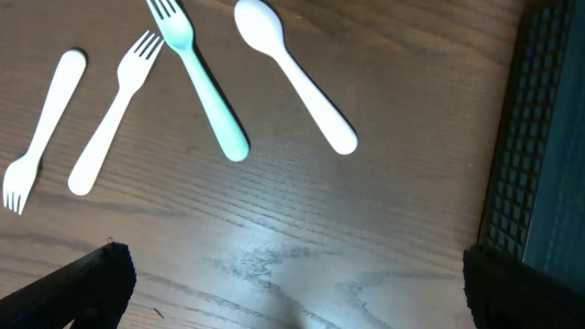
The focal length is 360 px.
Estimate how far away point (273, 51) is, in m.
0.305
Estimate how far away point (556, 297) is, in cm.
6.4
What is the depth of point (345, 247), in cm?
31.8
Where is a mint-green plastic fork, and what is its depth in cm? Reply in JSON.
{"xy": [167, 13], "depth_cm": 30.5}
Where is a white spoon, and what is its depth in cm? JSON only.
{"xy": [258, 21], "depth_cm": 30.3}
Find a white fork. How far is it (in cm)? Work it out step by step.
Pixel: (139, 59)
Edges: (72, 192), (151, 34)
Size in the image = √((151 − 72)² + (192 − 34)²) = 177 px
Real size ≈ 16.0 cm
Distance from the camera = focal length × real size ÷ size in the image = 360 × 16.0 ÷ 177 = 32.5 cm
